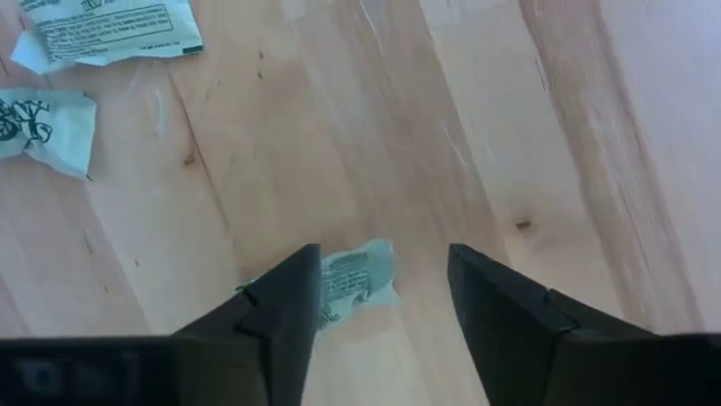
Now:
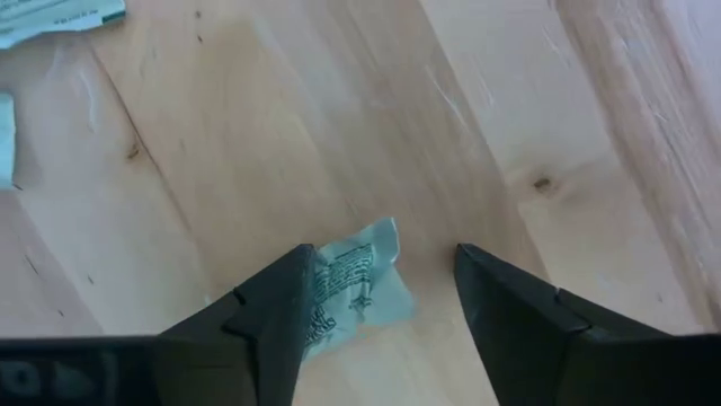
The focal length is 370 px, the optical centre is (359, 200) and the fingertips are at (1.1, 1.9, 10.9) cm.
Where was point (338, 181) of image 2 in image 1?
[359, 202]
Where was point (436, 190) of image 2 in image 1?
[437, 218]
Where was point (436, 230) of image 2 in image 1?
[434, 251]
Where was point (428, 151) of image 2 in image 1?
[435, 187]
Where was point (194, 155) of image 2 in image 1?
[241, 168]
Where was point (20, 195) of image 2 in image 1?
[89, 185]
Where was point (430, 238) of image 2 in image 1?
[429, 258]
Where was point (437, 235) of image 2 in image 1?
[434, 255]
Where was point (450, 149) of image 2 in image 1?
[452, 187]
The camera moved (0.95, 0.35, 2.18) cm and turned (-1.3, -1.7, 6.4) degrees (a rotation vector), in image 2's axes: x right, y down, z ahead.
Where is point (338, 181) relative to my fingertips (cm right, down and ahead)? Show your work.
Match in image 1: (359, 202)
Lens distortion: small
Corrected for the turn = (359, 202) rotated by (1.3, 1.7, -6.4) degrees = (370, 193)
Shift in x = 370 - 338 = 32 px
Pixels from centre = 370 - 359 = 11 px
Depth = (focal length * move right - pixels from centre * move ahead) / shift = (370 * 0.95 - 11 * 2.18) / 32 = (351.5 - 23.98) / 32 = 327.52 / 32 = 10.2 cm
Right of the camera = (x - centre x) * depth / focal length = (338 - 359) * 10.2 / 370 = -0.6 cm
Down from the camera = (y - centre y) * depth / focal length = (181 - 200) * 10.2 / 370 = -0.5 cm
Offset = (right, down, depth) - fingertips = (-0.6, -0.5, 10.2) - (1.1, 1.9, 10.9) = (-1.7, -2.4, -0.7) cm
If I closed now, would that point be between the fingertips? no
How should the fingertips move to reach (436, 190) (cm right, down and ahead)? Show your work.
Match in image 1: (437, 218)
Lens distortion: small
Corrected for the turn = (437, 218) rotated by (1.3, 1.7, -6.4) degrees = (450, 200)
Shift in x = 450 - 436 = 14 px
Pixels from centre = 450 - 359 = 91 px
Depth = (focal length * move right - pixels from centre * move ahead) / shift = (370 * 0.95 - 91 * 2.18) / 14 = (351.5 - 198.38) / 14 = 153.12 / 14 = 10.9 cm
Right of the camera = (x - centre x) * depth / focal length = (436 - 359) * 10.9 / 370 = 2.3 cm
Down from the camera = (y - centre y) * depth / focal length = (190 - 200) * 10.9 / 370 = -0.3 cm
Offset = (right, down, depth) - fingertips = (2.3, -0.3, 10.9) - (1.1, 1.9, 10.9) = (1.2, -2.2, 0.0) cm
If I closed now, would that point be between the fingertips? no
